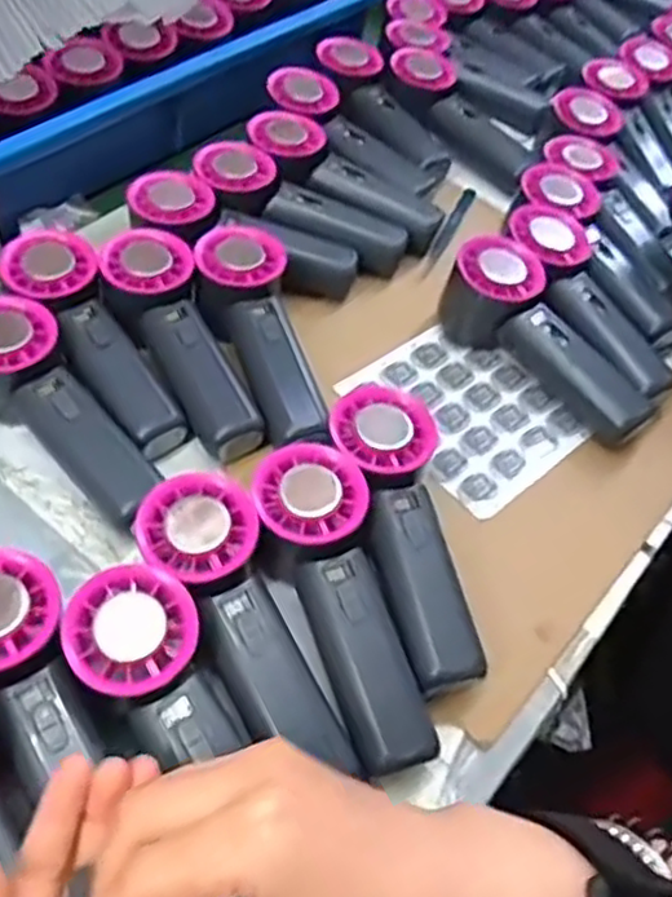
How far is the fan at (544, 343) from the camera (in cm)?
51.4
